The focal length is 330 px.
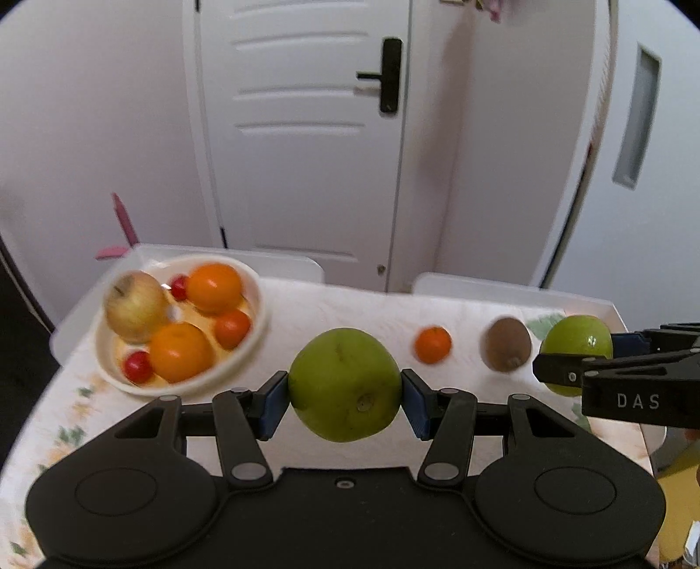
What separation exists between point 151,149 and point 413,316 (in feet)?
3.422

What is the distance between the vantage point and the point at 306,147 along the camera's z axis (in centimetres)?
108.9

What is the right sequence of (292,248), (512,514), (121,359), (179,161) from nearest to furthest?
(512,514)
(121,359)
(179,161)
(292,248)

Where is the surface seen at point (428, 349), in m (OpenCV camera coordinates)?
(0.075, 0.042, 0.291)

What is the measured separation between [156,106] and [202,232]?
616 mm

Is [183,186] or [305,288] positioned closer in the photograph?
[305,288]

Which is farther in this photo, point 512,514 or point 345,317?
point 345,317

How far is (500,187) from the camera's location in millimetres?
558

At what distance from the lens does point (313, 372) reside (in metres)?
0.127

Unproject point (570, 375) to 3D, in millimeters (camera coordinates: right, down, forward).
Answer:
(118, 38, 139)

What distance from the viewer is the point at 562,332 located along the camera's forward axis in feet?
0.555

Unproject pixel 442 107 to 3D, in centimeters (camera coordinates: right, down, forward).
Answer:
(32.2, -65.4, 91.0)

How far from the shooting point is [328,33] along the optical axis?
2.600 ft

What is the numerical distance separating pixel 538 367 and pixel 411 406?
10.3 centimetres

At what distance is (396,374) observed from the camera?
134 mm

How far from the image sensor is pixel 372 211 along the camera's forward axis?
122.3 cm

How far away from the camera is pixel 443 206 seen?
115.9cm

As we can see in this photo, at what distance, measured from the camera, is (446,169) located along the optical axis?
1.056 metres

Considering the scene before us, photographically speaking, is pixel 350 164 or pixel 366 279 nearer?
pixel 350 164

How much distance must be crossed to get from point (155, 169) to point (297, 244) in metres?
0.678

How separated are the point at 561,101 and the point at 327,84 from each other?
863mm

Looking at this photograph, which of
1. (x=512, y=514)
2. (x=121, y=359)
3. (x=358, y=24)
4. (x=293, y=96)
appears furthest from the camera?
(x=293, y=96)

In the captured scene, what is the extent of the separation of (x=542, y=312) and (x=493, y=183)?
38.3 centimetres
